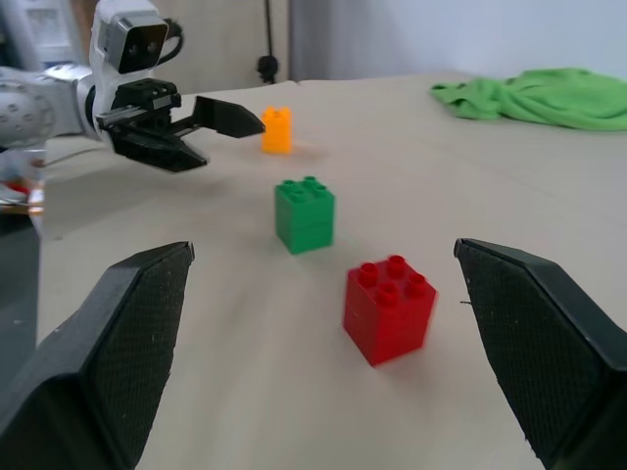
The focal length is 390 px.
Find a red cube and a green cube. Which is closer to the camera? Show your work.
Red cube: pixel (388, 308), depth ~ 17.0 cm
Green cube: pixel (305, 213), depth ~ 25.8 cm
Depths: 17.0 < 25.8
Closer: red cube
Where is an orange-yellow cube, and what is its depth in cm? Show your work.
Location: (275, 129)
Endpoints: (276, 108), (276, 153)
Size in pixels = 153 - 108 = 45 px
Real size ~ 4.9 cm
Distance from the camera = focal length * real size / size in pixels = 390 * 4.9 / 45 = 42.5 cm
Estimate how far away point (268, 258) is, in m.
0.266
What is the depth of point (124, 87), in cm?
31.5
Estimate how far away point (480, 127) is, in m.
0.537
